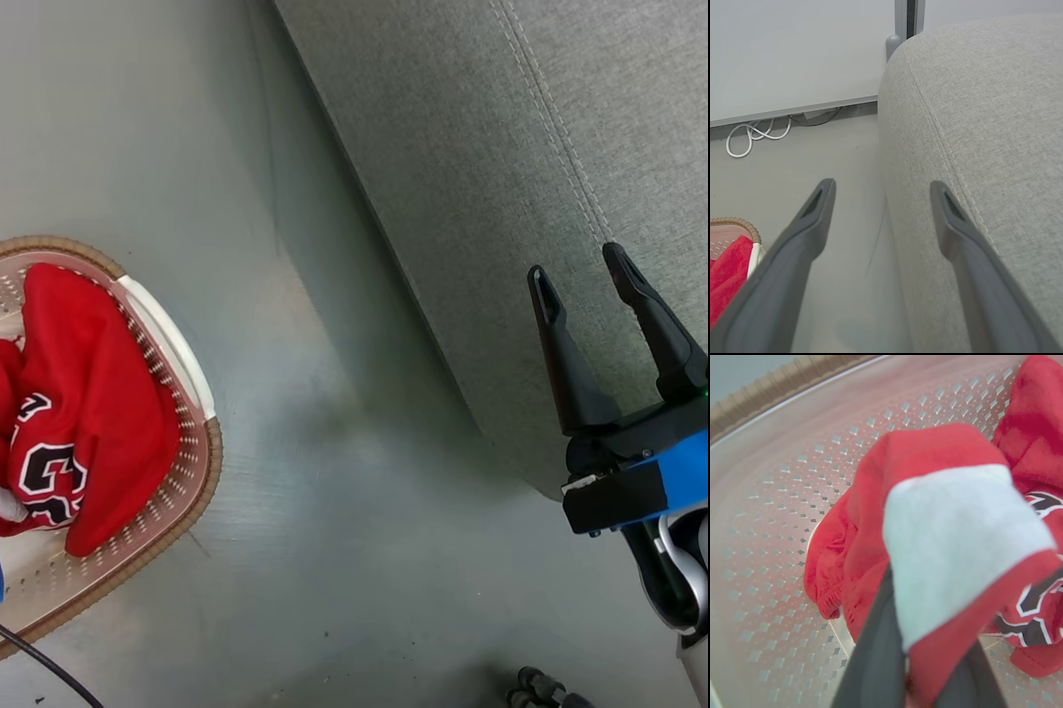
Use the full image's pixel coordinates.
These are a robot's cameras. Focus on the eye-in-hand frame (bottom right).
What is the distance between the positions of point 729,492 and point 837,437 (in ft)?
0.214

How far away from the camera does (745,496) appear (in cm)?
14.8

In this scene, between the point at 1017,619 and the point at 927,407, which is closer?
the point at 1017,619

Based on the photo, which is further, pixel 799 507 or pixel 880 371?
pixel 799 507

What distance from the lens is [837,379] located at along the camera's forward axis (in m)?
0.115

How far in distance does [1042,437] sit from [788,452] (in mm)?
148

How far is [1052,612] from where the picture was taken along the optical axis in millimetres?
132

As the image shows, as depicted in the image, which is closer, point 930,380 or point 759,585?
point 930,380

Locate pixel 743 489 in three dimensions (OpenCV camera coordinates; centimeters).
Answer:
(-7.9, -2.4, 14.4)

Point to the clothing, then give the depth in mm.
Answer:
[1051, 462], 120 mm

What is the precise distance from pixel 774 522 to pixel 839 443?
0.235ft

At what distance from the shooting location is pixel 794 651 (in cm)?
17.8

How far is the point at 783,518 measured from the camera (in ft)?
0.594

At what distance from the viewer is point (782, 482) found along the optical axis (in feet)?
0.520

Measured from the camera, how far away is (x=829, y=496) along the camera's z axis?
189 millimetres

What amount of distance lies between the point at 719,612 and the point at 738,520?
0.052 metres

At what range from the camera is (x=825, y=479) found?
174 millimetres

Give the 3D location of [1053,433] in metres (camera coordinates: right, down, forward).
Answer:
(0.093, -0.055, 0.119)
